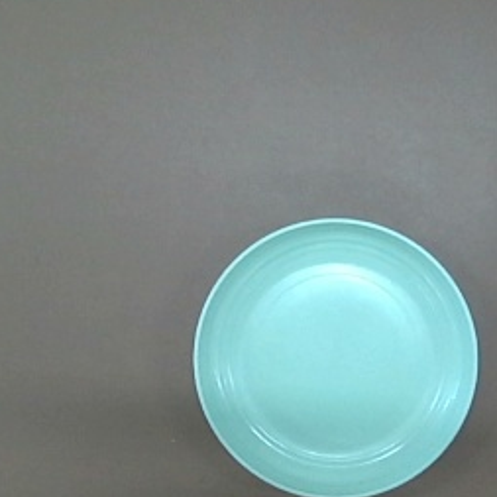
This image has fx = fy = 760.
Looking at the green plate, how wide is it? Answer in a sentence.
Edge to edge, the green plate spans 0.197 metres.
